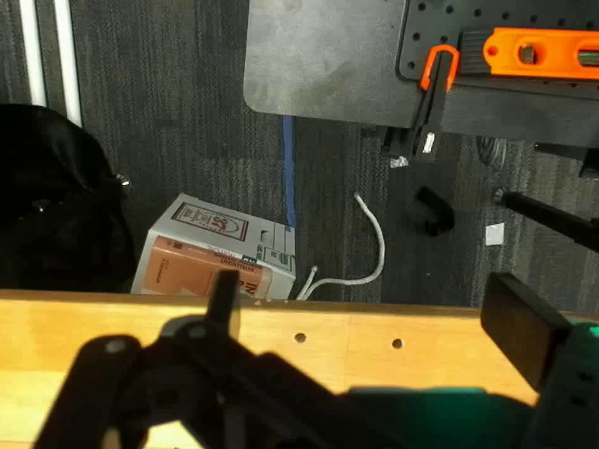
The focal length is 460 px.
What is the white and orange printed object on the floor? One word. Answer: Box
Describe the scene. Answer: The camera looks down past black gripper parts at a light wooden surface and a dark carpeted floor. A printed cardboard box, a pale cord and a black fabric item lie beyond the wood. At the top is a grey surface with orange and black items on it.
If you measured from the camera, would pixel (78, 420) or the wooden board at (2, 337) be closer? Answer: Going with pixel (78, 420).
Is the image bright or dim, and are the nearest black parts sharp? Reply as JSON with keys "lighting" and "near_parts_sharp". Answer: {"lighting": "dim", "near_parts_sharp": false}
